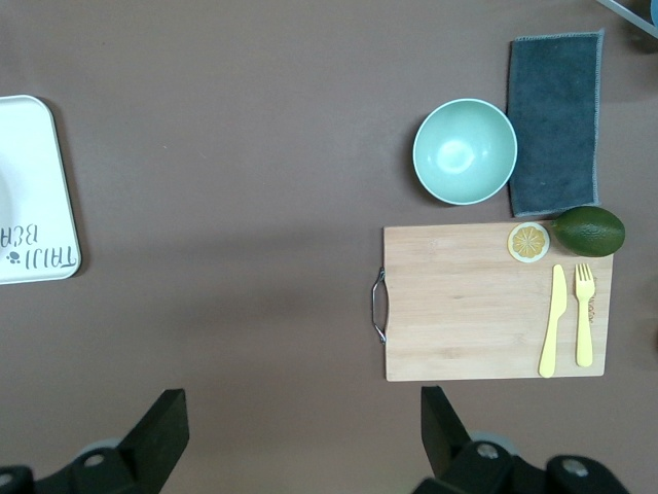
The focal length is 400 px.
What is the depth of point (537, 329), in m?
0.59
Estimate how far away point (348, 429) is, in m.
0.63
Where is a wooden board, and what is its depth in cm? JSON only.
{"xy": [469, 306], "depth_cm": 58.5}
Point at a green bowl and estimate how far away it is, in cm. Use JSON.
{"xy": [465, 144], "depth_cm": 54.5}
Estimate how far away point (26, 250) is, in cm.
59.1
